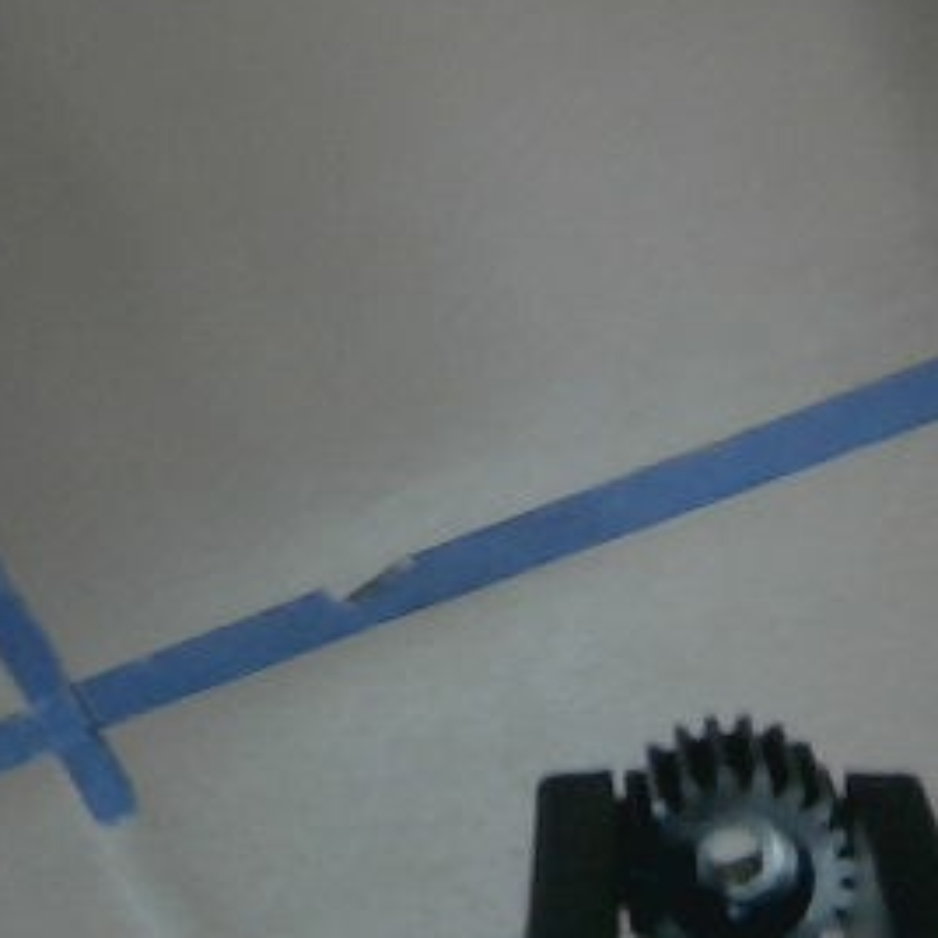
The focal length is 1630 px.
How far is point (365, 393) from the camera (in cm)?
26.6
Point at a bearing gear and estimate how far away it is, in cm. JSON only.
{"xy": [736, 887], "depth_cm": 14.1}
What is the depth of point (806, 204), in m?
0.25
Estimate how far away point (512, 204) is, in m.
0.26
